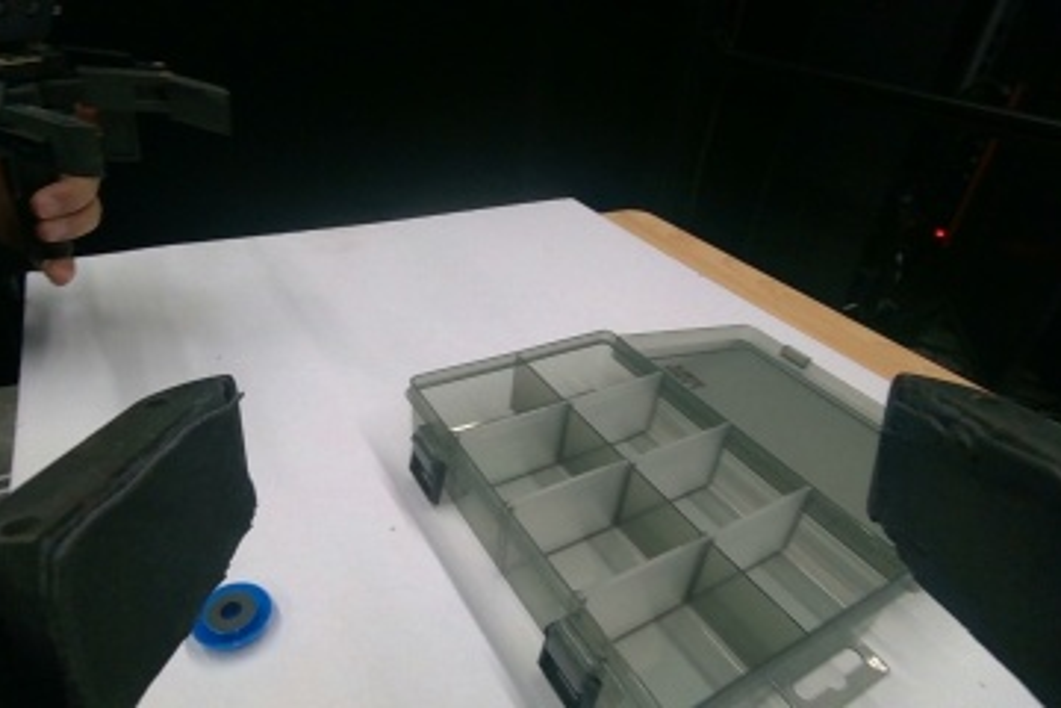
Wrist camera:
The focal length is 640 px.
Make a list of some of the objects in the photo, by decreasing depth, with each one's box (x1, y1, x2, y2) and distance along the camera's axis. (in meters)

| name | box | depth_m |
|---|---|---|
| gray plastic compartment box | [407, 327, 908, 708] | 0.263 |
| blue round disc | [192, 584, 274, 652] | 0.246 |

